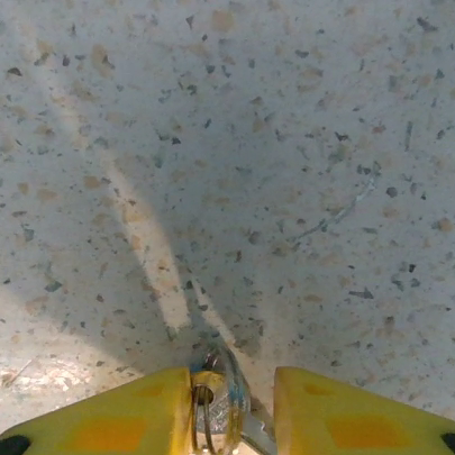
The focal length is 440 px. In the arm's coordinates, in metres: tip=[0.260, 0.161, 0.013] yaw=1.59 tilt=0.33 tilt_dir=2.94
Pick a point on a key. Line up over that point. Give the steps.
Key: pixel (230, 408)
Spot straight below the gripper: (232, 389)
Gap right in the picture ≈ 0.000 m
Gap up in the picture ≈ -0.004 m
Picture right, in the arm's axes = (cos(yaw), sin(yaw)) = (cos(1.59), sin(1.59)) = (-0.019, 1.000)
Picture up, in the arm's axes = (-sin(yaw), cos(yaw)) = (-1.000, -0.019)
Move = gap right × picture right + gap up × picture up = 0.000 × (-0.019, 1.000) + (-0.004) × (-1.000, -0.019) = (0.004, 0.000) m
New position = tip + move = (0.260, 0.161) + (0.004, 0.000) = (0.264, 0.161) m
Distance to move = √(0.004² + 0.000²) = 0.004 m
Lined up before moving (within 0.02 m)? 0.004 < 0.02, so yes
